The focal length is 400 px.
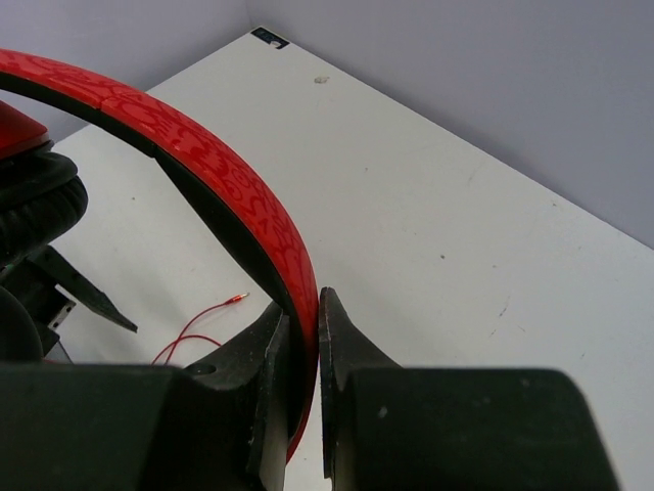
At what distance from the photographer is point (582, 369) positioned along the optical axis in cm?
49.4

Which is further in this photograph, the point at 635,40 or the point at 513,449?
the point at 635,40

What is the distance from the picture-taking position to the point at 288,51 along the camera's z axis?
89.8 centimetres

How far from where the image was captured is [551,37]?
0.506 m

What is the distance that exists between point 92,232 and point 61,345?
7.70 inches

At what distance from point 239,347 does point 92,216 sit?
716 mm

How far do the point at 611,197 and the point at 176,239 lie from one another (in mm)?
667

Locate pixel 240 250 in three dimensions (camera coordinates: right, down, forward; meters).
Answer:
(-0.023, 0.000, 0.106)

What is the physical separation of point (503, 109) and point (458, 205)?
16.3 centimetres

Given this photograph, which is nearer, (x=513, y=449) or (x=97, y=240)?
(x=513, y=449)

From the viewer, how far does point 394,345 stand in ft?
1.736

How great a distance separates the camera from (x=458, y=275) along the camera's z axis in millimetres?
576

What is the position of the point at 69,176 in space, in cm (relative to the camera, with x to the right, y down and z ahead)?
(-7.9, -2.3, 12.1)

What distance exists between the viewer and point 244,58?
2.943ft

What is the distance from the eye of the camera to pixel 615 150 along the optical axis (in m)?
0.534

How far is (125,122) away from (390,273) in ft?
1.696

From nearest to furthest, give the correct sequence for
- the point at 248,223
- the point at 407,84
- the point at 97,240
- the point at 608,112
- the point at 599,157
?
the point at 248,223 → the point at 608,112 → the point at 599,157 → the point at 97,240 → the point at 407,84

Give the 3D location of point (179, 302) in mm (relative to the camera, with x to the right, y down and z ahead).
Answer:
(-217, 74, 586)

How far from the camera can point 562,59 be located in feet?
1.679

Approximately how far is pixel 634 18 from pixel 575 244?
0.290m

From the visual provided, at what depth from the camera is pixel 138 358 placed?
21.55 inches

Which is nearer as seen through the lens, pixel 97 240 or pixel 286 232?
pixel 286 232

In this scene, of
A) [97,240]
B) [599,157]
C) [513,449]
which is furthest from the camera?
[97,240]
